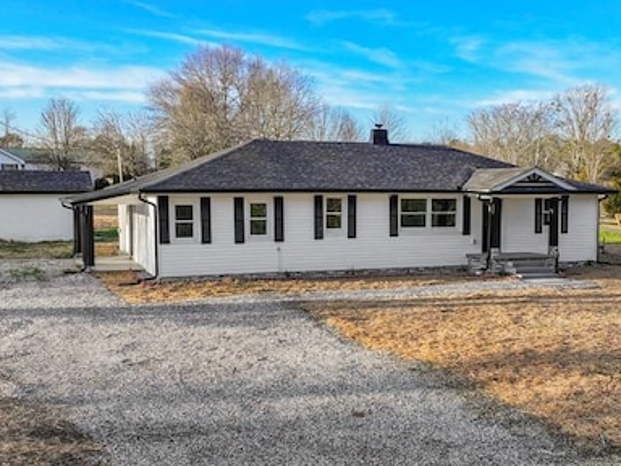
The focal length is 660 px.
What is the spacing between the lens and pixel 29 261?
2075cm

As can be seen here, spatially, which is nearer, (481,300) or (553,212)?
(481,300)

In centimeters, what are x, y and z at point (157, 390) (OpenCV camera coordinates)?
(-180, 187, 791)

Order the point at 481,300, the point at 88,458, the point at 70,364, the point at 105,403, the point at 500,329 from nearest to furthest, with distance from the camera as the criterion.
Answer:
the point at 88,458 → the point at 105,403 → the point at 70,364 → the point at 500,329 → the point at 481,300

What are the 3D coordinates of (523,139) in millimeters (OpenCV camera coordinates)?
(18203, -7950, 55442)

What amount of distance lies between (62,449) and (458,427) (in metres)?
3.74

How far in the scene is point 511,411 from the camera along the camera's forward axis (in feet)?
22.6

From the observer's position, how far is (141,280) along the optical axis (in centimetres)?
1638

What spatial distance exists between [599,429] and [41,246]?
2310cm

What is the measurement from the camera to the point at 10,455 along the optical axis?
19.3 ft

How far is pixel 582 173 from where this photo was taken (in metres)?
48.6

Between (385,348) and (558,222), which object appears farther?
(558,222)

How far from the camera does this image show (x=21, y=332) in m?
11.1

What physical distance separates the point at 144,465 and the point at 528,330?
23.7 ft

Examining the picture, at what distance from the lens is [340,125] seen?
56301mm

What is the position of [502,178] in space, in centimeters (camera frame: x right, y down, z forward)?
(518, -146, 1751)

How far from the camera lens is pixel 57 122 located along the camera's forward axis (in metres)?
63.8

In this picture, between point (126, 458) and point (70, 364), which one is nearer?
point (126, 458)

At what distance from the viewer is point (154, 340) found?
10.5 metres

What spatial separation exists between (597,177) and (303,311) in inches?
1661

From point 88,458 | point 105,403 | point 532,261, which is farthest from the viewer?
point 532,261

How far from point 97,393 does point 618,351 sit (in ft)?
23.4

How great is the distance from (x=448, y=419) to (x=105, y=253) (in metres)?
18.3
